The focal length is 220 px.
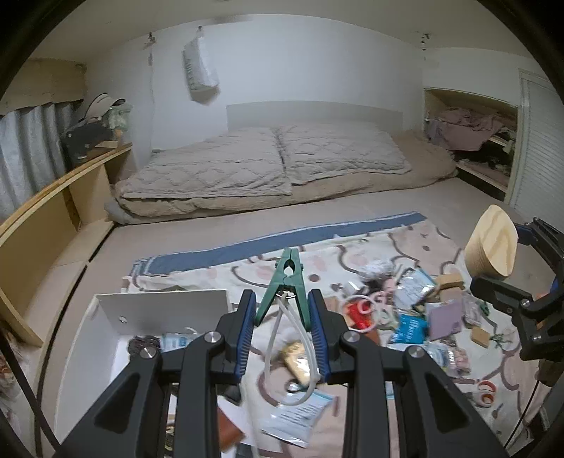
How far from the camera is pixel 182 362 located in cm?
6.6

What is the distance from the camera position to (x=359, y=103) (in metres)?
1.056

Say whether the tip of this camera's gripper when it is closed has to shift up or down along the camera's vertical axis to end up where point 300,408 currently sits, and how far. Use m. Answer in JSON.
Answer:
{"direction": "down", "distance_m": 0.200}

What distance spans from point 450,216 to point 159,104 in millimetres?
1468

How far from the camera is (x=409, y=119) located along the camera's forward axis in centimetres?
115.2

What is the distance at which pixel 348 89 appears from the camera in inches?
39.21

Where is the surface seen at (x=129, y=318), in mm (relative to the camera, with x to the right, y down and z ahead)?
(-281, 144, 315)

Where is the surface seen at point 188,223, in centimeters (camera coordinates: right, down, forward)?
(-33.7, -6.8, 75.3)

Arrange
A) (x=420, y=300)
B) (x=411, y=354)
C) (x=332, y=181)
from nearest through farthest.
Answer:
(x=411, y=354)
(x=420, y=300)
(x=332, y=181)

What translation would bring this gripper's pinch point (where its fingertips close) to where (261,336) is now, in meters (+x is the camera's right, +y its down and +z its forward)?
(-0.034, 0.139, 0.237)

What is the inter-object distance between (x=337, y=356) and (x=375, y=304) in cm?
35.2

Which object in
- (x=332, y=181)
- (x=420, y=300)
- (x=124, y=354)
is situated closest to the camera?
(x=124, y=354)

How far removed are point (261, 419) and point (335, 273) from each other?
13.68 inches

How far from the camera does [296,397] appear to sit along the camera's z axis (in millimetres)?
259

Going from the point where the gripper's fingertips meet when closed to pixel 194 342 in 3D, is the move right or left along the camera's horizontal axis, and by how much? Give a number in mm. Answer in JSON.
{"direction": "left", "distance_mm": 32}

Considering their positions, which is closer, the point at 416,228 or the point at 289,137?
the point at 416,228

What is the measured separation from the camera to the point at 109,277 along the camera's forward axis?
19.15 inches

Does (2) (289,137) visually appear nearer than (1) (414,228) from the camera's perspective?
No

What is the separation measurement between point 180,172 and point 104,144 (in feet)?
1.479

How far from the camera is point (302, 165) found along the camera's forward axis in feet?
2.778

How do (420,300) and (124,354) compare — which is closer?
(124,354)

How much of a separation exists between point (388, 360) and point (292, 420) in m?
0.255

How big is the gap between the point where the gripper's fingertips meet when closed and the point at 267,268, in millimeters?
380

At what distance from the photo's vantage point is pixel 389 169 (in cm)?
91.5

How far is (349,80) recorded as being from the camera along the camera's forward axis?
965 mm

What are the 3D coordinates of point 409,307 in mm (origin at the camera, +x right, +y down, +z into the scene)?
(263, 134, 368)

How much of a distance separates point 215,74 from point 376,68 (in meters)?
0.963
